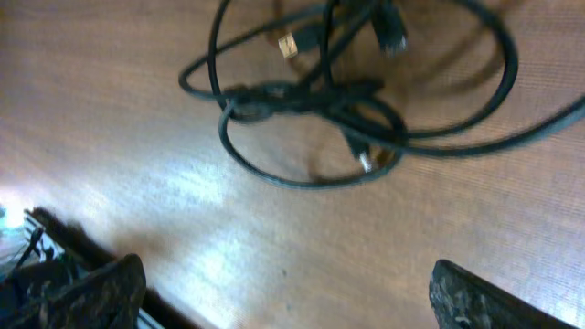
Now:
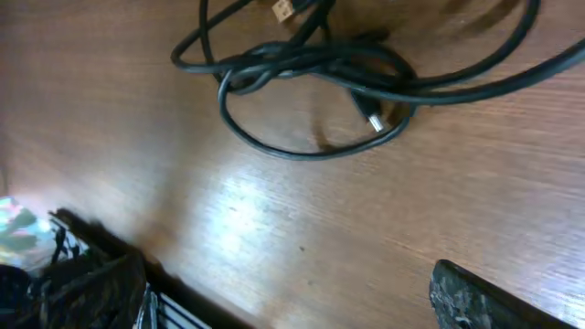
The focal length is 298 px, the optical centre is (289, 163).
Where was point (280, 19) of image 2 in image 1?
[284, 55]
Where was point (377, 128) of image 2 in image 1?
[366, 166]
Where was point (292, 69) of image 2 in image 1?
[294, 110]
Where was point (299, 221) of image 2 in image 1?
[284, 246]
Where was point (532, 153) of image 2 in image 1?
[503, 204]
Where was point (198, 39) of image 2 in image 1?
[206, 64]
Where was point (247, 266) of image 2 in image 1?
[227, 285]
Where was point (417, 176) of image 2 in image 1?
[399, 215]
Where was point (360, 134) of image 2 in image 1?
[350, 169]
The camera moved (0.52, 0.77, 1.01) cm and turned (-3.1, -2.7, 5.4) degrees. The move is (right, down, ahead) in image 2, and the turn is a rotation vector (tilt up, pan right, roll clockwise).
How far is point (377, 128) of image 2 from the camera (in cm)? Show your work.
In image 1: (366, 166)
Lens distortion: small
With the camera's turn undone = (366, 166) rotated by (3.1, 2.7, -5.4) degrees = (380, 142)
Parallax in y = 142 - 128 = 14 px
Pixels from centre = 142 - 163 = -21 px
Depth = (focal length × move down - pixels from centre × move ahead) / parallax = (298 × 0.77 - (-21) × 1.01) / 14 = (229.46 - (-21.21)) / 14 = 250.67 / 14 = 17.9 cm
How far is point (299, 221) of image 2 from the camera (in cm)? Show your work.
In image 1: (284, 246)
Lens distortion: small
With the camera's turn undone = (284, 246) rotated by (3.1, 2.7, -5.4) degrees = (305, 228)
Parallax in y = 228 - 221 = 7 px, too small to triangulate
Depth by eye ≈ 23.6 cm
